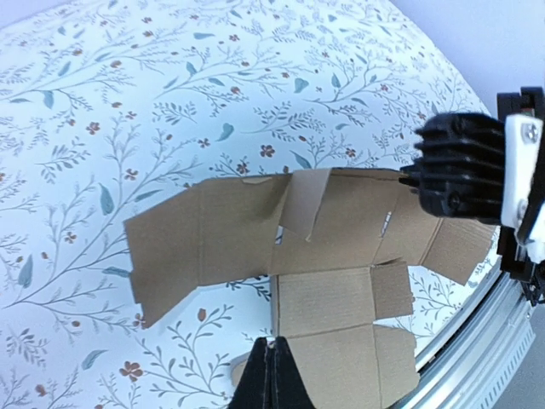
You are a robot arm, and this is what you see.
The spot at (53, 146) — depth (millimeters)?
255 millimeters.
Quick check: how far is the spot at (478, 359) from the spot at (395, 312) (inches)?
6.7 inches.
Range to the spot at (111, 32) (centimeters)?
33.6 centimeters.
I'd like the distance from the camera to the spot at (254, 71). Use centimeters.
35.8 centimeters.
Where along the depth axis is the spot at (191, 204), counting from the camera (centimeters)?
18.1 centimeters.
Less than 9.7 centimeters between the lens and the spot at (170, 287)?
No.
